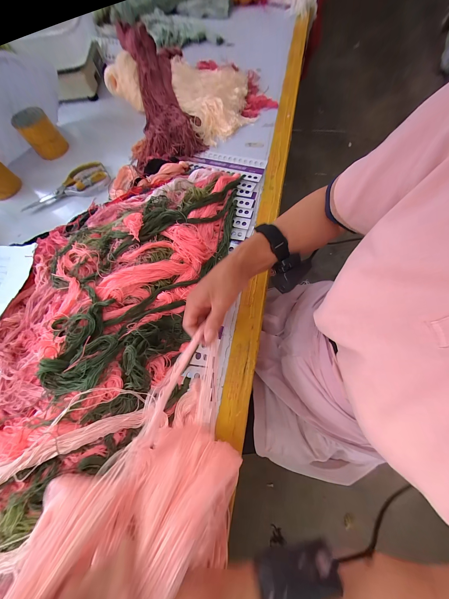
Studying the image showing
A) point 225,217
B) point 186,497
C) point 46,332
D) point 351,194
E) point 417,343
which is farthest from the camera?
point 225,217

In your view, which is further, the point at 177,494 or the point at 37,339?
the point at 37,339

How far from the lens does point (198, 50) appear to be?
902 mm

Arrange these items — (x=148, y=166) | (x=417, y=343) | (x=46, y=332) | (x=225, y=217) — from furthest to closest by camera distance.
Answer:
(x=148, y=166) → (x=225, y=217) → (x=46, y=332) → (x=417, y=343)

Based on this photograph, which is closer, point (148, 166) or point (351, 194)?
point (351, 194)

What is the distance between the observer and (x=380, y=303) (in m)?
0.185

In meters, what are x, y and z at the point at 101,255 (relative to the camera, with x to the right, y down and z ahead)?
(-0.212, -0.076, 0.348)

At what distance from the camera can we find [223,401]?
12.74 inches

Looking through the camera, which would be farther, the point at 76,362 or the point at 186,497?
the point at 76,362

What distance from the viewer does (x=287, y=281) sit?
307mm

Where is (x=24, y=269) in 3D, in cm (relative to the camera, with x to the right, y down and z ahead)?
(-36.9, -5.5, 37.3)

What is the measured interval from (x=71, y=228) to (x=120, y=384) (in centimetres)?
34.9

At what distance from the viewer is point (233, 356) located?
0.347 m

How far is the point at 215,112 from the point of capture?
1.866 feet

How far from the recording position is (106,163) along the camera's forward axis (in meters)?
0.676

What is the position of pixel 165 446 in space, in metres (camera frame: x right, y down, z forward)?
(-0.068, 0.171, 0.235)

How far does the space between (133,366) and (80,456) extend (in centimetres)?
12.3

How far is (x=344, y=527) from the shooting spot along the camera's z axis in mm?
741

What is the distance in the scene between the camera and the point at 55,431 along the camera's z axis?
0.852 feet

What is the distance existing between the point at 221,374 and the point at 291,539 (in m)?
0.910

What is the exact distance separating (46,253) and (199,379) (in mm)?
369

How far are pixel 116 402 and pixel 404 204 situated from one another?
40.6cm

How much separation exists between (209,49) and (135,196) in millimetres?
1062
